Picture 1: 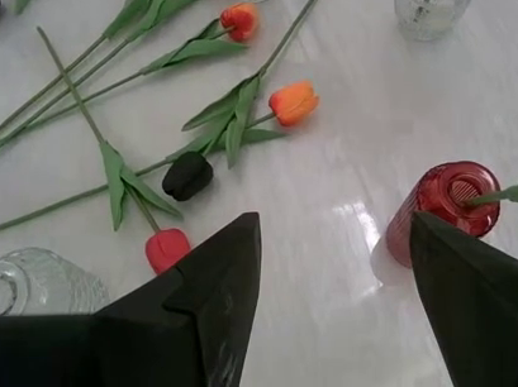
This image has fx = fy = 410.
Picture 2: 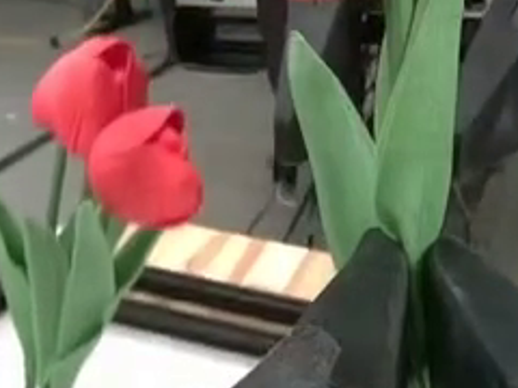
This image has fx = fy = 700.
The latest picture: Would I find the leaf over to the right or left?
right
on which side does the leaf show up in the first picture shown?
left
